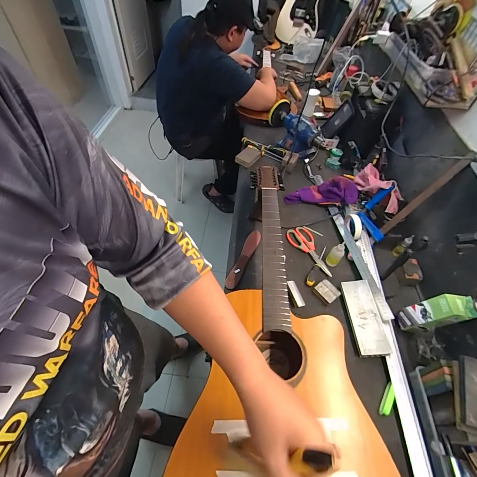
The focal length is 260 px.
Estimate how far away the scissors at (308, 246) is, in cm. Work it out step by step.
Opposite edges: (285, 235), (332, 275)
Actual span across the line of sight: about 20.0 cm
Apparent span = sqrt((332 - 285)^2 + (275 - 235)^2) = 62 px
Depth = focal length * actual span / apparent span = 260 * 20.0 / 62 = 83.9 cm
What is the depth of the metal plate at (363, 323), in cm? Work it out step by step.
Opposite edges: (354, 281), (376, 356)
Actual span across the line of sight: about 21.1 cm
Apparent span = sqrt((376 - 354)^2 + (356 - 281)^2) = 78 px
Depth = focal length * actual span / apparent span = 260 * 21.1 / 78 = 70.3 cm
